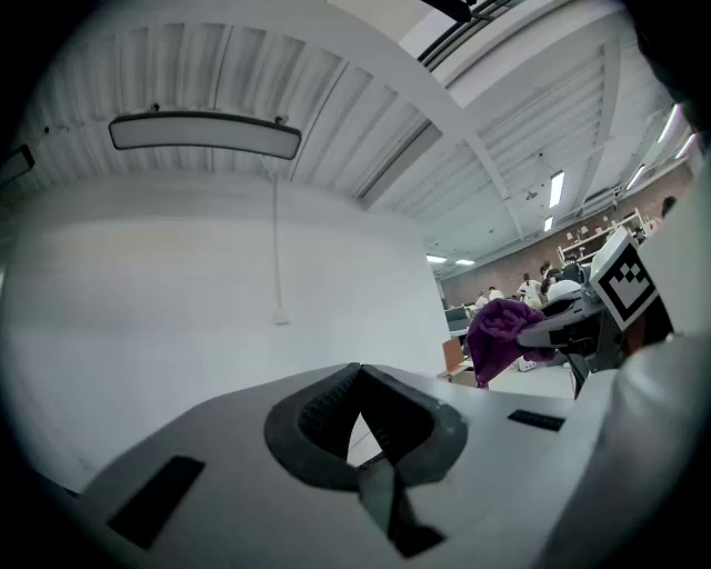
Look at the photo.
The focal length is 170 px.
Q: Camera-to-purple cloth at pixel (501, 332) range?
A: 17.0 centimeters
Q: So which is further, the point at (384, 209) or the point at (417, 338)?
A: the point at (384, 209)
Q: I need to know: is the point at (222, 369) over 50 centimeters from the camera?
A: yes
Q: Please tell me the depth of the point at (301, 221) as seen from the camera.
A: 132.6 centimeters
